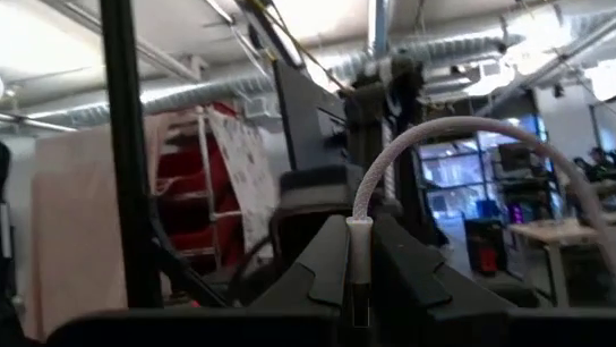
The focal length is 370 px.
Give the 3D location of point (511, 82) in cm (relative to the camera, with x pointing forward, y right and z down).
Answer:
(495.3, 283.9, -127.2)

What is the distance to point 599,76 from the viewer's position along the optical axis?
468.1 centimetres

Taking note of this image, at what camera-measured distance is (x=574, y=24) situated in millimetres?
3924

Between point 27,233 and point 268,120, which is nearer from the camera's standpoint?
point 27,233

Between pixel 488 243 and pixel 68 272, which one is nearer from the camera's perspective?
pixel 68 272

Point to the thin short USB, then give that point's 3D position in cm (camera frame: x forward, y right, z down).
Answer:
(434, 128), at (10.8, 3.8, -1.3)

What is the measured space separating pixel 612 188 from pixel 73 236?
4.26 m

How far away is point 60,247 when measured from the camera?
2.11 meters

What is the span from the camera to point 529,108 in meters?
4.96

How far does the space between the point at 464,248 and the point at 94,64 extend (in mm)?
4713

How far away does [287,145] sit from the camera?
85.2cm

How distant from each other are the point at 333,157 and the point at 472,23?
3.86 metres

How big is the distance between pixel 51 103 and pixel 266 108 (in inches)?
94.39

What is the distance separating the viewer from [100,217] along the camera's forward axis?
208.0 centimetres

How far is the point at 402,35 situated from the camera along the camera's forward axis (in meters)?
4.14

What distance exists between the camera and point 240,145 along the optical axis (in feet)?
8.04

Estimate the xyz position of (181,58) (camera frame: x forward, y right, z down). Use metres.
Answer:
(4.032, -1.381, -1.263)

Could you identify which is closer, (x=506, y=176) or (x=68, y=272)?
(x=68, y=272)
